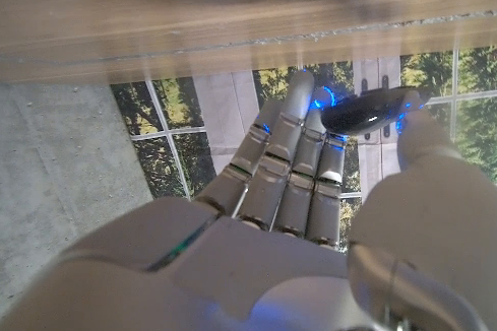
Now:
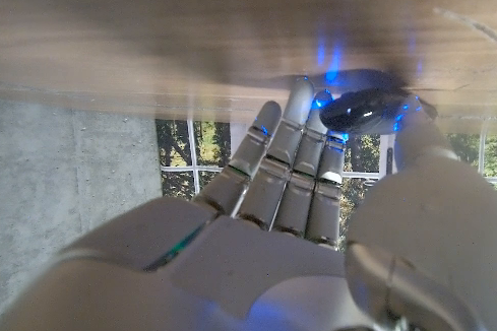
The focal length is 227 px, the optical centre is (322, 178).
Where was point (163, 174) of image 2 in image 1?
[135, 144]
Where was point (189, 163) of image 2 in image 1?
[160, 129]
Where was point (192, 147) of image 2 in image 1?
[159, 111]
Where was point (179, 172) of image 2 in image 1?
[151, 139]
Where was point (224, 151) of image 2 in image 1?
[193, 110]
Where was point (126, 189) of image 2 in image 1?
[100, 164]
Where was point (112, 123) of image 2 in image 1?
[61, 94]
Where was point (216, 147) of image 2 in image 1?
[185, 106]
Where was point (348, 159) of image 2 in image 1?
hidden
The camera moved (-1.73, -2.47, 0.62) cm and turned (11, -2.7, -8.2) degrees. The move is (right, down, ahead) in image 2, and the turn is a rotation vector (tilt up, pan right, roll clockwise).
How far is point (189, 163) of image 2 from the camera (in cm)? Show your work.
In image 1: (160, 129)
Lens distortion: small
Corrected for the turn = (160, 129) rotated by (-11, 2.7, 8.2) degrees = (185, 154)
Parallax in y = 154 - 163 = -9 px, too small to triangulate
Depth ≈ 66.3 cm
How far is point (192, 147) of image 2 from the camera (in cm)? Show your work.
In image 1: (159, 111)
Lens distortion: small, but non-square pixels can throw off triangulation
Depth ≈ 65.3 cm
